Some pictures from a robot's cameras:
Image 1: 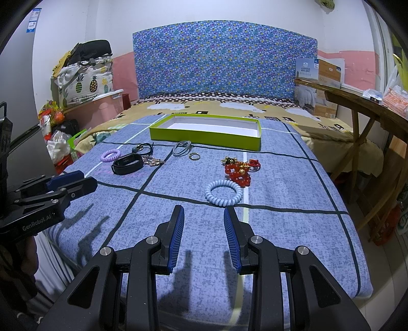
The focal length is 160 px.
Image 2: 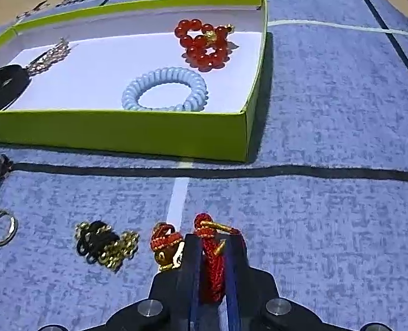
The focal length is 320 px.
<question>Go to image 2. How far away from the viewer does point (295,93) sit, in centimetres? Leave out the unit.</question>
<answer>19.4</answer>
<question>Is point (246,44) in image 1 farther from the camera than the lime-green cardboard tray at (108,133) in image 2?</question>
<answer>yes</answer>
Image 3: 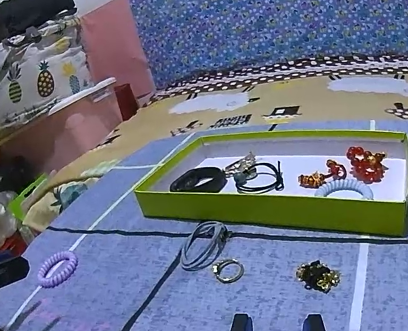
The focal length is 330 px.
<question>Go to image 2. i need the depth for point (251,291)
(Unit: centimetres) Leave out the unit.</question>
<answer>8.6</answer>
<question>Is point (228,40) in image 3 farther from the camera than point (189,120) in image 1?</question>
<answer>yes</answer>
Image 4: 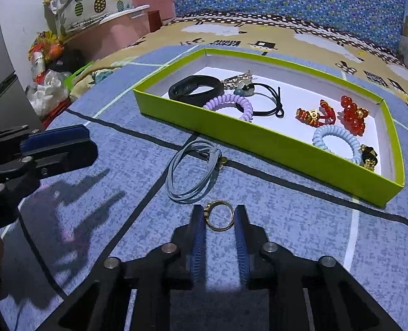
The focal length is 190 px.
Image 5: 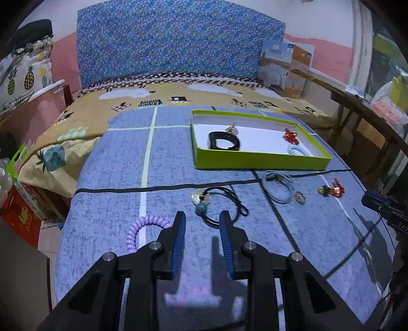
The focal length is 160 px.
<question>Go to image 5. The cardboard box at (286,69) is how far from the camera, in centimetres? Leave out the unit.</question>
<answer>94.6</answer>
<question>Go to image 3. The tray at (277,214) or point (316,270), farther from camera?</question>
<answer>tray at (277,214)</answer>
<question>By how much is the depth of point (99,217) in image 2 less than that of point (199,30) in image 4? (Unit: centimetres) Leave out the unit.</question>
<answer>60.6</answer>
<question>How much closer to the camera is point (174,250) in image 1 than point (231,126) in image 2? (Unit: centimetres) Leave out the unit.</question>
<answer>6.8</answer>
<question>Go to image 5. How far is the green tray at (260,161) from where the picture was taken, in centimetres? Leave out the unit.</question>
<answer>22.3</answer>
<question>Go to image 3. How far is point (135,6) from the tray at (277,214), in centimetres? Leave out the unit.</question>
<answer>164.1</answer>
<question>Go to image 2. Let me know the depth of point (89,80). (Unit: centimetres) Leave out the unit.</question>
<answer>23.5</answer>
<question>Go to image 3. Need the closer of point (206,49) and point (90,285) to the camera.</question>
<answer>point (90,285)</answer>
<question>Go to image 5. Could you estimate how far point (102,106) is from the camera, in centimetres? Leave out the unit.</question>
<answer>56.8</answer>
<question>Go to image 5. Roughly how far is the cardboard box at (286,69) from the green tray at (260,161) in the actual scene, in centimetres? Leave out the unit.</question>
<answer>128.4</answer>
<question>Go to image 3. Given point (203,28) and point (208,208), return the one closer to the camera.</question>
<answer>point (208,208)</answer>
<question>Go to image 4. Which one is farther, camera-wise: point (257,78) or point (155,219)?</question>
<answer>point (257,78)</answer>
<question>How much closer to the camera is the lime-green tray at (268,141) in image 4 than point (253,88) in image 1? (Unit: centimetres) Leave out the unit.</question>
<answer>123.2</answer>
